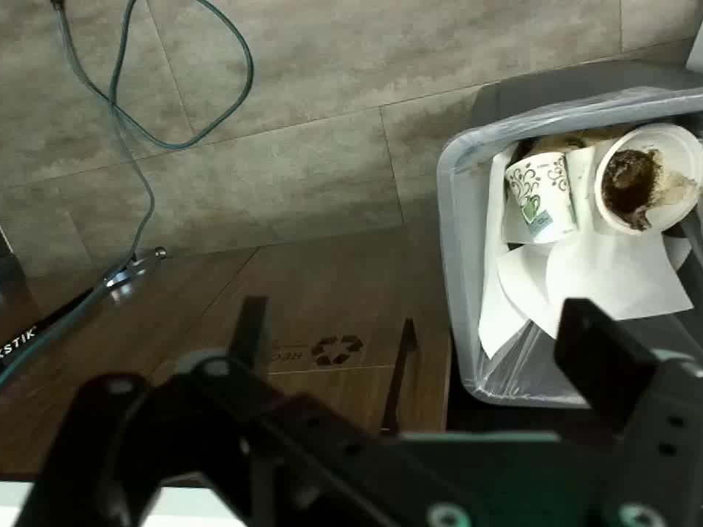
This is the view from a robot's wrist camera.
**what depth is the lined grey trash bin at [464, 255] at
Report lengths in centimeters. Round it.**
71 centimeters

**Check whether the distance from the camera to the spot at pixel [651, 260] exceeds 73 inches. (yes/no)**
No

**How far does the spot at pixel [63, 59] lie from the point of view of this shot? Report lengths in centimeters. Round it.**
127 centimeters

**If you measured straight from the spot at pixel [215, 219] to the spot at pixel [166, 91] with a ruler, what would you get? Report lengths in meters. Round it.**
0.33 meters

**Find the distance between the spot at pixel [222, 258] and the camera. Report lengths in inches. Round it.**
52 inches

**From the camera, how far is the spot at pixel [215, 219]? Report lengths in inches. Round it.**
55 inches

